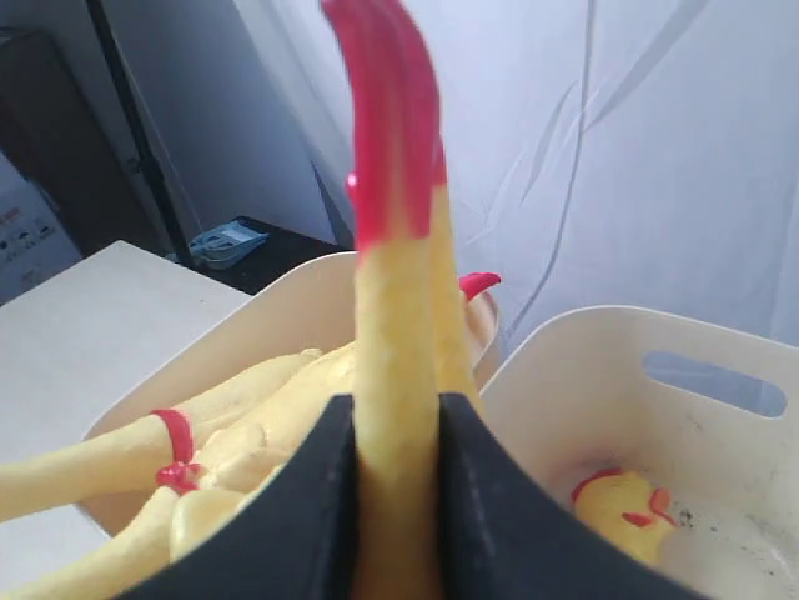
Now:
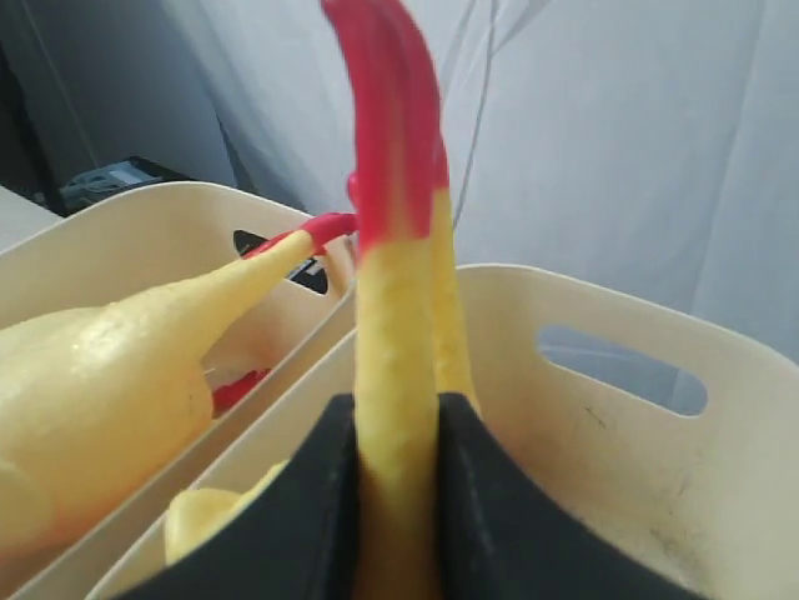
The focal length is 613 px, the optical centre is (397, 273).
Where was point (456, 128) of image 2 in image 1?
[550, 189]
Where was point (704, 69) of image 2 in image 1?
[762, 141]
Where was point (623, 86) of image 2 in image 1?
[695, 155]
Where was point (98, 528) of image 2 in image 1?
hidden
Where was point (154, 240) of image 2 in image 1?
[323, 298]
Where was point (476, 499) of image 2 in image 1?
on the gripper
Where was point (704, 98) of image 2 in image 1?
[764, 162]
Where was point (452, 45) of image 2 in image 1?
[545, 126]
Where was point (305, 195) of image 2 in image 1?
hidden
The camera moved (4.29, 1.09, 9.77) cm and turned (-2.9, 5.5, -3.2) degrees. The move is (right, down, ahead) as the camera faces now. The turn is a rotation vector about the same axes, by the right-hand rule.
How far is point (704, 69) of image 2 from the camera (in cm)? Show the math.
Match in image 1: (762, 141)
Lens distortion: small
With the camera's turn undone = (762, 141) rotated by (2.9, -5.5, 3.2) degrees = (697, 134)
Shift in y = 134 - 69 = 65 px
Pixels from centre = 134 - 273 = -139 px
Depth = (focal length * move down - pixels from centre * move ahead) / shift = (613 * 1.09 - (-139) * 9.77) / 65 = (668.17 - (-1358.03)) / 65 = 2026.2 / 65 = 31.2 cm
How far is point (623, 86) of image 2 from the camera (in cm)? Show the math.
Match in image 1: (695, 155)
Lens distortion: small
With the camera's turn undone = (695, 155) rotated by (2.9, -5.5, 3.2) degrees = (635, 143)
Shift in y = 143 - 86 = 57 px
Pixels from centre = 143 - 273 = -130 px
Depth = (focal length * move down - pixels from centre * move ahead) / shift = (613 * 1.09 - (-130) * 9.77) / 57 = (668.17 - (-1270.1)) / 57 = 1938.27 / 57 = 34.0 cm
